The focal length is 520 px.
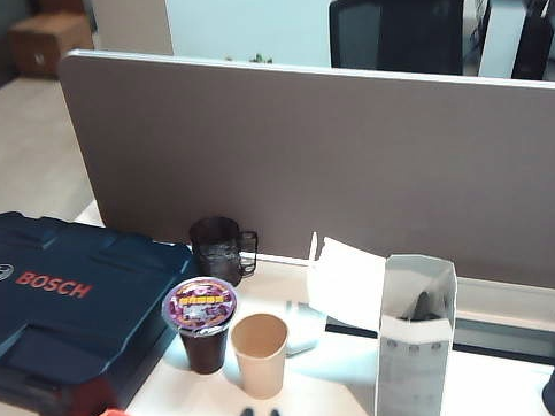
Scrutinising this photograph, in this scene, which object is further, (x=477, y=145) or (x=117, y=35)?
(x=117, y=35)

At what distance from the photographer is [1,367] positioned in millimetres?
638

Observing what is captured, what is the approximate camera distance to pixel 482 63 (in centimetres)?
333.6

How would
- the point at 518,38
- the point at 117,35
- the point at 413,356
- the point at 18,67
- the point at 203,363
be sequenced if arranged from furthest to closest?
the point at 18,67
the point at 518,38
the point at 117,35
the point at 203,363
the point at 413,356

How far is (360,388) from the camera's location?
681mm

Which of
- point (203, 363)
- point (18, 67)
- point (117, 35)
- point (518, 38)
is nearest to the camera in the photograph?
point (203, 363)

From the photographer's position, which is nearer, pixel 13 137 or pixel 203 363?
pixel 203 363

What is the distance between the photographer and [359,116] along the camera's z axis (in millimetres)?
703

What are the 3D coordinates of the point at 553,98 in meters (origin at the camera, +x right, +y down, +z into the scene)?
(0.337, -0.134, 0.624)

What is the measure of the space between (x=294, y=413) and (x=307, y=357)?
0.291ft

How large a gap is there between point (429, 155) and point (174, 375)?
460mm

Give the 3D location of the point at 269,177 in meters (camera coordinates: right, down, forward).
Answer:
(-0.012, -0.046, 0.792)

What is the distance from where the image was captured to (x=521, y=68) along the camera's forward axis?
11.127ft

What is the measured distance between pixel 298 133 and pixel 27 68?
4.100 m

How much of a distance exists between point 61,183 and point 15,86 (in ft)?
5.368

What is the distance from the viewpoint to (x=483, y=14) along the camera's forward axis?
374.0 centimetres

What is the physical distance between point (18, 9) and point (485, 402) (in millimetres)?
4501

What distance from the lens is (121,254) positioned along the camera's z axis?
0.800 meters

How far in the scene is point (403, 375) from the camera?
22.54 inches

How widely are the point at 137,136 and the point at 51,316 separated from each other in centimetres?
28.5

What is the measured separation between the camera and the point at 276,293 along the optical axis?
0.840 metres

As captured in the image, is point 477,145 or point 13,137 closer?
point 477,145

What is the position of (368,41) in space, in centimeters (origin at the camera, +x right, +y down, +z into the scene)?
(28.1, -51.3, 161.2)
